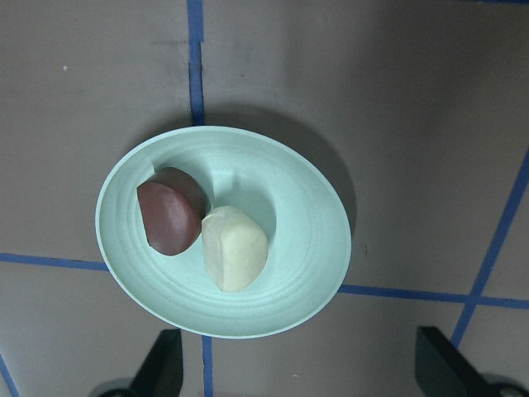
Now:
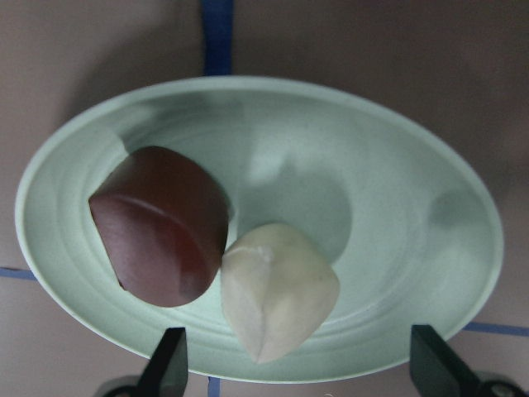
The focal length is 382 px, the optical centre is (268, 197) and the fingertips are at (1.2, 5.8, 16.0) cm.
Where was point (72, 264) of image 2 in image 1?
[119, 244]
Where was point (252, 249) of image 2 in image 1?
[216, 214]
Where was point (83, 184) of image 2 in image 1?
[131, 191]
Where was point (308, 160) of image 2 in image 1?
[246, 172]
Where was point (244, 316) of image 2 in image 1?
[213, 255]
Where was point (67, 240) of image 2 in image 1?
[118, 228]
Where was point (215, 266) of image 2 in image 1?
[198, 226]
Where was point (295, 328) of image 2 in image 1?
[239, 257]
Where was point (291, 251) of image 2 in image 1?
[235, 214]
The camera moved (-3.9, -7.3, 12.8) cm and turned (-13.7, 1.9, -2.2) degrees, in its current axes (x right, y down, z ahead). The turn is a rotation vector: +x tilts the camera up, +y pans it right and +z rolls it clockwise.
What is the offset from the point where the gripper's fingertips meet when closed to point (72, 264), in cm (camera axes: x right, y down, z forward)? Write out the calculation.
Same point in image 1: (119, 244)
Lens distortion: small
With the camera's turn undone = (119, 244) rotated by (13.7, -1.9, 2.2) degrees = (104, 146)
Parallax in y = 146 - 264 = -118 px
Pixels from centre = 146 - 197 = -51 px
Depth = (focal length * move down - pixels from centre * move ahead) / parallax = (382 * (-7.3) - (-51) * 12.8) / (-118) = (-2788.6 - (-652.8)) / (-118) = -2135.8 / (-118) = 18.1 cm
Right of the camera = (x - centre x) * depth / focal length = (72 - 268) * 18.1 / 382 = -9.3 cm
Down from the camera = (y - centre y) * depth / focal length = (264 - 197) * 18.1 / 382 = 3.2 cm
Offset = (right, down, depth) - fingertips = (-9.3, 3.2, 18.1) - (1.2, 5.8, 16.0) = (-10.5, -2.6, 2.1) cm
Between the fingers? no
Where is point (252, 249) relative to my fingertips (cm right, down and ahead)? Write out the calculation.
Same point in image 1: (216, 214)
Lens distortion: small
With the camera's turn undone = (216, 214) rotated by (13.7, -1.9, 2.2) degrees = (203, 119)
Parallax in y = 119 - 249 = -130 px
Pixels from centre = 119 - 197 = -78 px
Depth = (focal length * move down - pixels from centre * move ahead) / parallax = (382 * (-7.3) - (-78) * 12.8) / (-130) = (-2788.6 - (-998.4)) / (-130) = -1790.2 / (-130) = 13.8 cm
Right of the camera = (x - centre x) * depth / focal length = (252 - 268) * 13.8 / 382 = -0.6 cm
Down from the camera = (y - centre y) * depth / focal length = (249 - 197) * 13.8 / 382 = 1.9 cm
Offset = (right, down, depth) - fingertips = (-0.6, 1.9, 13.8) - (1.2, 5.8, 16.0) = (-1.8, -3.9, -2.2) cm
Between the fingers? no
